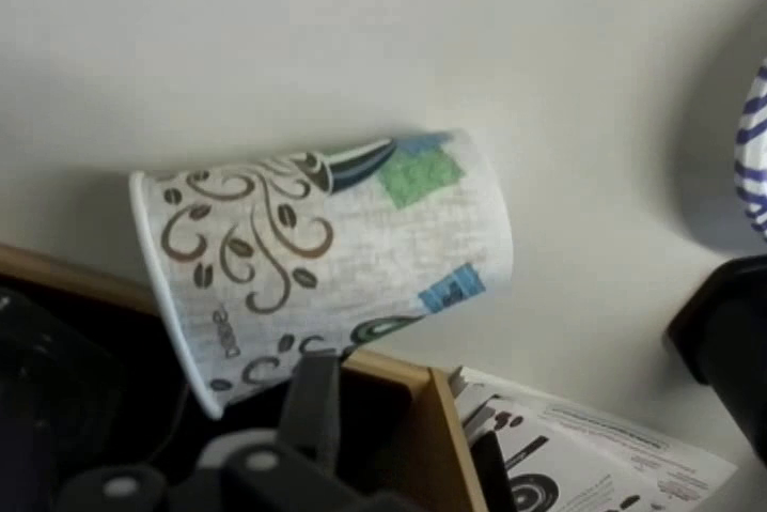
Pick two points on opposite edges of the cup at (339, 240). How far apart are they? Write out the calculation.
Physical size ≈ 11.3 cm
Opposite edges: (158, 301), (498, 188)
Apparent size = √((498 - 158)² + (301 - 188)²) = 358 px
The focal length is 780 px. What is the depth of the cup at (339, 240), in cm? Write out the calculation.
Depth = focal length × physical size / apparent size = 780 × 11.3 / 358 = 24.6 cm
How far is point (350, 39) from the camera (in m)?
0.27
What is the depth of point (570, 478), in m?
0.43
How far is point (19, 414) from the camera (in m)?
0.27
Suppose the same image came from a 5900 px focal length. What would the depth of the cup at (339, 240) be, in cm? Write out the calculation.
Depth = focal length × physical size / apparent size = 5900 × 11.3 / 358 = 186.2 cm
